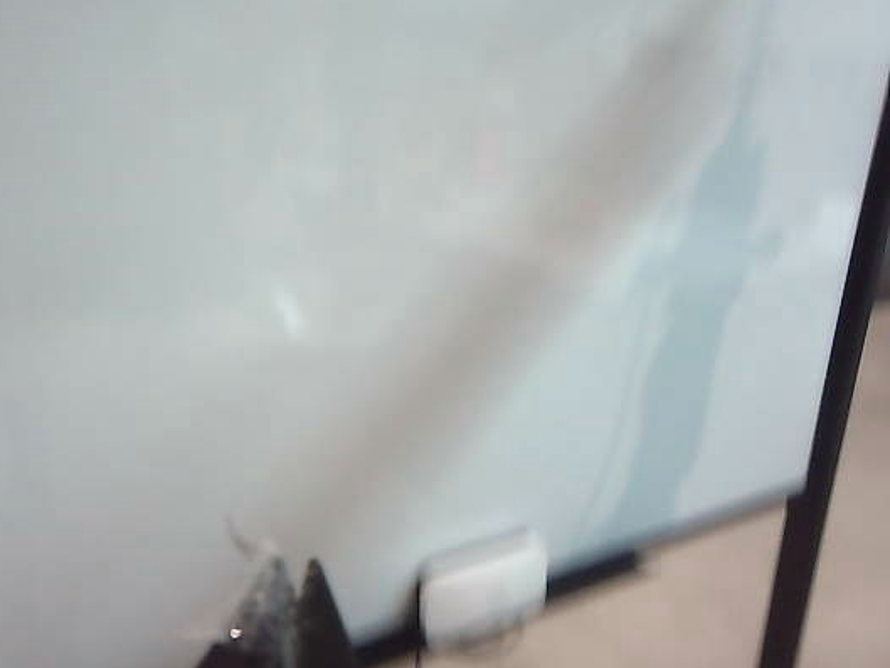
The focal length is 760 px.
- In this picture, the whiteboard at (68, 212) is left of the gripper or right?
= left
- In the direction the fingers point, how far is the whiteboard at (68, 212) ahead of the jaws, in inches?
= 14.1
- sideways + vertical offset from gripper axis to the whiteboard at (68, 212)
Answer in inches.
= left by 6.8 and down by 4.3
